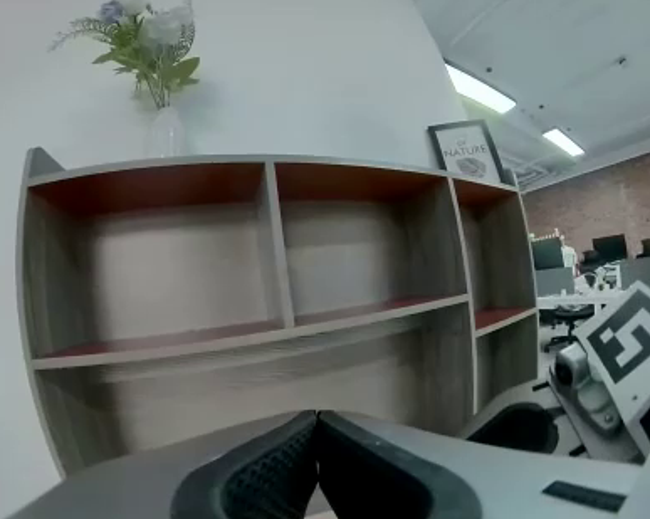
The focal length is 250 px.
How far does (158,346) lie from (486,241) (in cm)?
73.4

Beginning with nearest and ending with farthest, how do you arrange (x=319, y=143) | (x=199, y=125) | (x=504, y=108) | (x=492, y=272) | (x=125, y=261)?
(x=125, y=261)
(x=199, y=125)
(x=319, y=143)
(x=492, y=272)
(x=504, y=108)

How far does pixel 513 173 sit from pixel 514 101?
90.57 inches

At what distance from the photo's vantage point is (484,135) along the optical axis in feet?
1.906

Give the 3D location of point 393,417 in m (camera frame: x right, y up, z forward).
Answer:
(0.150, -0.332, 0.468)

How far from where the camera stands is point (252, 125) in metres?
0.456

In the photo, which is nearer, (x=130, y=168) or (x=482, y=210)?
(x=130, y=168)

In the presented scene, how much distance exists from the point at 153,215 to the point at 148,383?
0.887ft

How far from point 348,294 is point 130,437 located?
0.459m

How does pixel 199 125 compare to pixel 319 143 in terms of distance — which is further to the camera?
pixel 319 143

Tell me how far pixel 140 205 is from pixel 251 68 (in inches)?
14.82

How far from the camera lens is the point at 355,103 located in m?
0.557

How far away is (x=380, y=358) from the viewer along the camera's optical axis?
1.552ft

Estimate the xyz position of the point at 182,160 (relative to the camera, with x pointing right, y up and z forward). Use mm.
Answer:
(-167, 121, 270)

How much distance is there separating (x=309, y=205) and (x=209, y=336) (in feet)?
0.954

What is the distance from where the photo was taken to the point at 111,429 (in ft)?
0.908

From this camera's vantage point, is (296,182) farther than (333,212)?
No

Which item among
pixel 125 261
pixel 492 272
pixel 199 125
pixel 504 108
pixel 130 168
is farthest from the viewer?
pixel 504 108

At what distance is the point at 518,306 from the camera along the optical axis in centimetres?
53.7

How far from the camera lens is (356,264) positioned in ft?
1.593

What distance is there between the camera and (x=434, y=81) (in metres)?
0.703

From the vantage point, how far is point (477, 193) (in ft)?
1.740

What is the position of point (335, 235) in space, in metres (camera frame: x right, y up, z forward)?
(0.019, 0.045, 0.477)
